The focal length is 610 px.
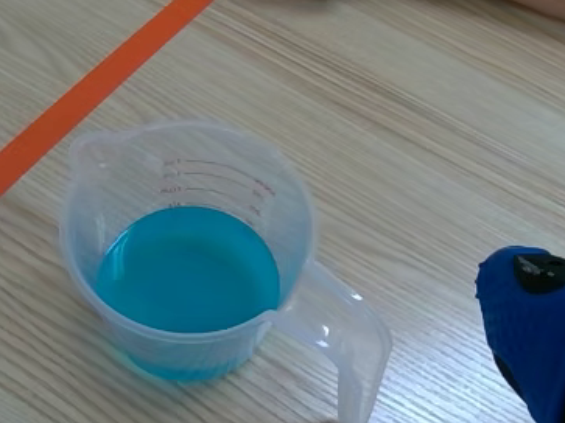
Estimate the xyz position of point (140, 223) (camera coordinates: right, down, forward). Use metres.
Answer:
(-0.064, 0.005, 0.276)

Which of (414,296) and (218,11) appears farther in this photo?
(218,11)

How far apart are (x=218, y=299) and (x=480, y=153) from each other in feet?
0.633

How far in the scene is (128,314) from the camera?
26.7 centimetres

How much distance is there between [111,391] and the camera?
0.883 feet

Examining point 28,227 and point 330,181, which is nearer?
point 28,227

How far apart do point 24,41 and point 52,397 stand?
0.220 meters

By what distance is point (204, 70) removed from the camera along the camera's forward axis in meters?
0.378

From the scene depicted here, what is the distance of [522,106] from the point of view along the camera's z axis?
0.399 metres

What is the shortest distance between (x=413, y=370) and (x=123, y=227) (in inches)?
6.03

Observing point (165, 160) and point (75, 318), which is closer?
point (165, 160)

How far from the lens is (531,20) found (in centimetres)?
44.6

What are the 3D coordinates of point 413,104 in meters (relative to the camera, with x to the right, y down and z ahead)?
(0.082, -0.066, 0.386)

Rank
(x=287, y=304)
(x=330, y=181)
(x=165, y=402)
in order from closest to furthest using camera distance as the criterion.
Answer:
(x=287, y=304) → (x=165, y=402) → (x=330, y=181)

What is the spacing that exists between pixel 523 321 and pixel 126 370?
21.5 cm

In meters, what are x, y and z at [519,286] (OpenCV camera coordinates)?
(0.039, 0.012, 0.100)

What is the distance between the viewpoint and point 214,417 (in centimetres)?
26.9

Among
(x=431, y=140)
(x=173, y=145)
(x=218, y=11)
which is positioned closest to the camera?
(x=173, y=145)

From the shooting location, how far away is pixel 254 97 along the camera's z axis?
0.372 metres

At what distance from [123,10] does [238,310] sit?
225 mm

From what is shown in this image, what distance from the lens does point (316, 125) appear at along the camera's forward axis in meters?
0.367

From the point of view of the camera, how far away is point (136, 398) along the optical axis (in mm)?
269

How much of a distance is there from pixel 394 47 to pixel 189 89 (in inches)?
5.58
